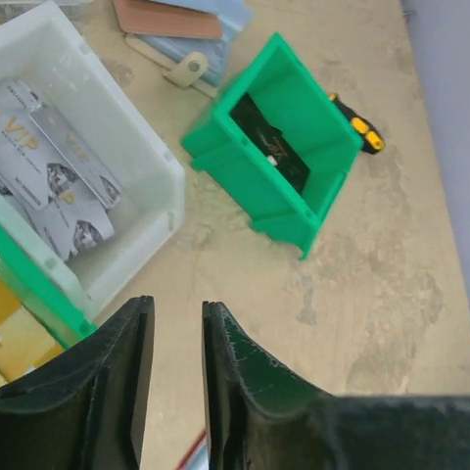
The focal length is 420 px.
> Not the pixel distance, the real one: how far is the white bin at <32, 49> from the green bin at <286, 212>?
Measured in 3D, the distance from the white bin at <32, 49> to the green bin at <286, 212> is 10 inches.
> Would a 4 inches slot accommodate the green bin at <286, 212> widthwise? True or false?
False
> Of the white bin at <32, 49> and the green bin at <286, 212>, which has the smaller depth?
Comparing the white bin at <32, 49> with the green bin at <286, 212>, the nearer to the camera is the white bin.
